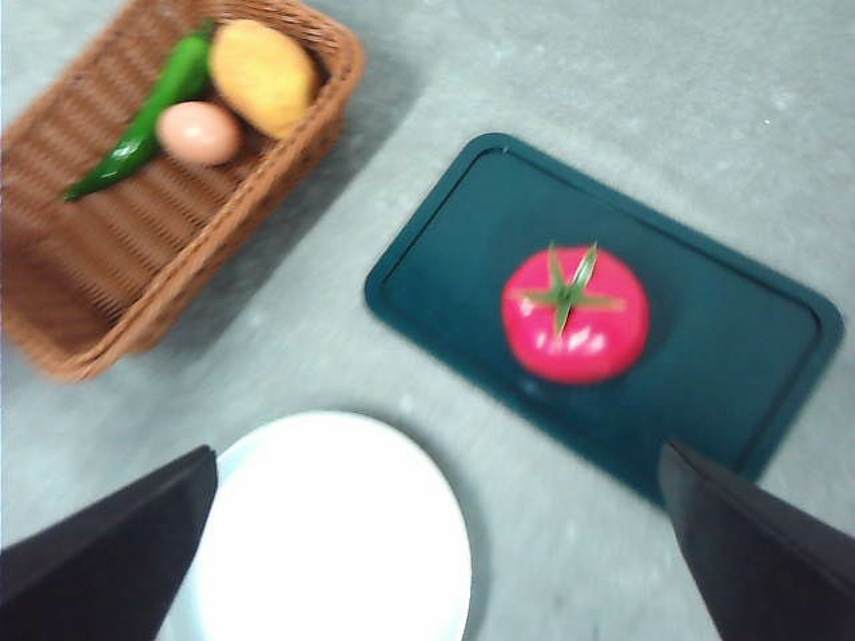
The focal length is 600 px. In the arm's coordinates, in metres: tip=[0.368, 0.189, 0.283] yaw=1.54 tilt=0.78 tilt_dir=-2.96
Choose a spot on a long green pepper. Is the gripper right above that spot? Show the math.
Long green pepper: at (148, 112)
Spot straight below the gripper: (521, 529)
Gap right in the image: about -0.247 m
Gap up in the image: about 0.276 m
Image right, in the arm's axes = (cos(yaw), sin(yaw)) = (cos(1.54), sin(1.54)) = (0.031, 1.000)
Image up, in the arm's axes = (-sin(yaw), cos(yaw)) = (-1.000, 0.031)
Move = gap right * image right + gap up * image up = -0.247 * (0.031, 1.000) + 0.276 * (-1.000, 0.031) = (-0.284, -0.238) m
Goal = tip + move = (0.368, 0.189) + (-0.284, -0.238) = (0.084, -0.049) m
Length of the move = sqrt((-0.284)^2 + (-0.238)^2) = 0.371 m
Lined up (within 0.02 m)? 0.371 >= 0.02, so no
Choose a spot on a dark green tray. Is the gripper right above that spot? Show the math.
Dark green tray: at (728, 367)
Spot straight below the gripper: (521, 529)
Gap right in the image: about 0.126 m
Gap up in the image: about 0.091 m
Image right, in the arm's axes = (cos(yaw), sin(yaw)) = (cos(1.54), sin(1.54)) = (0.031, 1.000)
Image up, in the arm's axes = (-sin(yaw), cos(yaw)) = (-1.000, 0.031)
Move = gap right * image right + gap up * image up = 0.126 * (0.031, 1.000) + 0.091 * (-1.000, 0.031) = (-0.087, 0.129) m
Goal = tip + move = (0.368, 0.189) + (-0.087, 0.129) = (0.281, 0.318) m
Length of the move = sqrt((-0.087)^2 + 0.129^2) = 0.156 m
Lined up (within 0.02 m)? 0.156 >= 0.02, so no
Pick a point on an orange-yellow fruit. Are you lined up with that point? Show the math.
Orange-yellow fruit: at (261, 74)
Spot straight below the gripper: (521, 529)
Gap right in the image: about -0.149 m
Gap up in the image: about 0.273 m
Image right, in the arm's axes = (cos(yaw), sin(yaw)) = (cos(1.54), sin(1.54)) = (0.031, 1.000)
Image up, in the arm's axes = (-sin(yaw), cos(yaw)) = (-1.000, 0.031)
Move = gap right * image right + gap up * image up = -0.149 * (0.031, 1.000) + 0.273 * (-1.000, 0.031) = (-0.278, -0.141) m
Goal = tip + move = (0.368, 0.189) + (-0.278, -0.141) = (0.090, 0.048) m
Length of the move = sqrt((-0.278)^2 + (-0.141)^2) = 0.312 m
Lined up (within 0.02 m)? 0.312 >= 0.02, so no
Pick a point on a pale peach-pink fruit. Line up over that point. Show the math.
Pale peach-pink fruit: at (198, 131)
Spot straight below the gripper: (521, 529)
Gap right in the image: about -0.202 m
Gap up in the image: about 0.251 m
Image right, in the arm's axes = (cos(yaw), sin(yaw)) = (cos(1.54), sin(1.54)) = (0.031, 1.000)
Image up, in the arm's axes = (-sin(yaw), cos(yaw)) = (-1.000, 0.031)
Move = gap right * image right + gap up * image up = -0.202 * (0.031, 1.000) + 0.251 * (-1.000, 0.031) = (-0.257, -0.194) m
Goal = tip + move = (0.368, 0.189) + (-0.257, -0.194) = (0.111, -0.005) m
Length of the move = sqrt((-0.257)^2 + (-0.194)^2) = 0.322 m
Lined up to begin with (within 0.02 m)? 0.322 >= 0.02, so no
